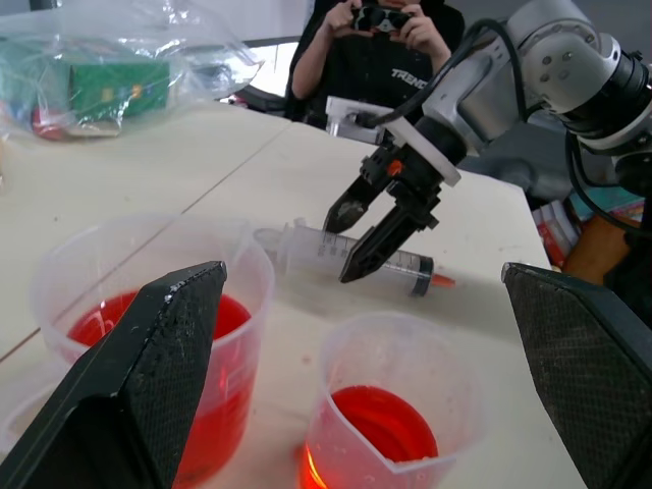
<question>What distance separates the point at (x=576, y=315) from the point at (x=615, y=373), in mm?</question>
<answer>Approximately 13 mm.</answer>
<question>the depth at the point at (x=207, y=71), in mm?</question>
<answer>Approximately 621 mm.</answer>
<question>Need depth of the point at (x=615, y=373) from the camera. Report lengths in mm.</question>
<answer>Approximately 63 mm.</answer>
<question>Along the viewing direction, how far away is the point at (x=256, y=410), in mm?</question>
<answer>Approximately 232 mm.</answer>
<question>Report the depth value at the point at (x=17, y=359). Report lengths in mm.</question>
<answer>Approximately 226 mm.</answer>
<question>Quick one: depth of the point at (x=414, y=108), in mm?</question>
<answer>Approximately 283 mm.</answer>
